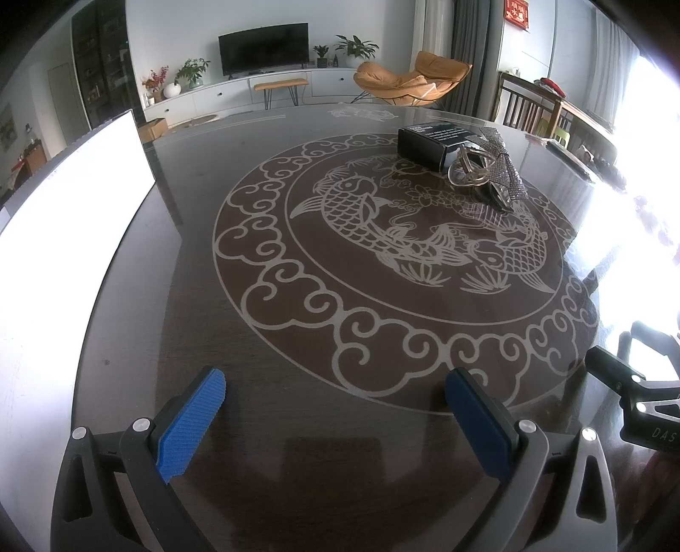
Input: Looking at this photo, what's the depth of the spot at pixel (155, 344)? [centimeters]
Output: 12.3 cm.
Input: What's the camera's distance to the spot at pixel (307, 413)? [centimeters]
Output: 10.6 cm.
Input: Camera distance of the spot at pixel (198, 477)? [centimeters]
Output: 8.5 cm.
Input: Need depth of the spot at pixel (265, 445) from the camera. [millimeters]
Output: 97 mm.
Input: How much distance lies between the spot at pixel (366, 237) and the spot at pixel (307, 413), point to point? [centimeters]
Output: 11.4 cm.
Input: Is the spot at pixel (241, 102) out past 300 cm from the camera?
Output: No.
